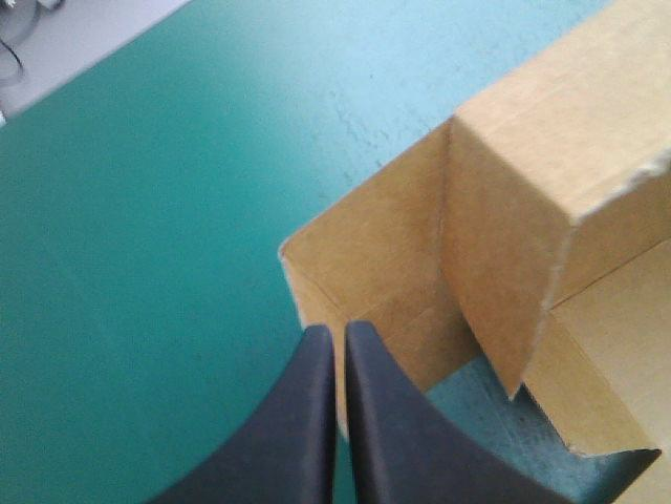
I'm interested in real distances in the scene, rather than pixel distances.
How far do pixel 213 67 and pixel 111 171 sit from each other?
0.135 meters

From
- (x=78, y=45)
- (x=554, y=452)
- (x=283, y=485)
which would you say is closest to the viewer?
(x=283, y=485)

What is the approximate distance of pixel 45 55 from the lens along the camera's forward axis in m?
1.760

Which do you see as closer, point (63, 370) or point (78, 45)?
point (63, 370)

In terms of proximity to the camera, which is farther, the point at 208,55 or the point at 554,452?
the point at 208,55

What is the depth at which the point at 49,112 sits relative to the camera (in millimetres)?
523

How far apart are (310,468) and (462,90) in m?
0.382

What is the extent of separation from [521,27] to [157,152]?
12.79 inches

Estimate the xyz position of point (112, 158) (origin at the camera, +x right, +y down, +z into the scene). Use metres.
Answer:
(-0.204, -0.063, 0.487)

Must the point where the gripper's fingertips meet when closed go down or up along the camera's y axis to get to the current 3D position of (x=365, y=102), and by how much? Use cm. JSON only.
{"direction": "up", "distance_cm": 13.3}

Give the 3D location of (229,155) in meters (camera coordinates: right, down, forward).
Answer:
(-0.089, -0.061, 0.453)

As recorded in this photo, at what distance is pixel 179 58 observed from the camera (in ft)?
1.627

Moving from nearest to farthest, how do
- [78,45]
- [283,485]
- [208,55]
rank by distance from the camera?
[283,485]
[208,55]
[78,45]

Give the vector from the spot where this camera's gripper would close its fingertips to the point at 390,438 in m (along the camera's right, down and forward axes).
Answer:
(0.007, -0.002, -0.048)

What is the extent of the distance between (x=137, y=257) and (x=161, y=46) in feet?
0.686

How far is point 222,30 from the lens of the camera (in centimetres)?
49.0

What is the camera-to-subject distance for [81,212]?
47.9cm

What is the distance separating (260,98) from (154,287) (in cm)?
18.7

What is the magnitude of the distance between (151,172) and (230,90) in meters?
0.103

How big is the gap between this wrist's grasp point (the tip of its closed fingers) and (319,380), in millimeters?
30

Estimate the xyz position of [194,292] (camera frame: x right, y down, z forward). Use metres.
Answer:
(-0.112, 0.055, 0.426)

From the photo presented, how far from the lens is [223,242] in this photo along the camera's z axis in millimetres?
432

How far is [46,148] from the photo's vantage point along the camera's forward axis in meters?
0.511

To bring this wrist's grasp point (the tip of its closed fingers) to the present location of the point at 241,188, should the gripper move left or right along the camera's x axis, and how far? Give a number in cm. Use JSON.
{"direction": "left", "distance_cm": 7.8}

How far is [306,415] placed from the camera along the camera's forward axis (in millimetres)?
80

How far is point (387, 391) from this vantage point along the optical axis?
8.6cm
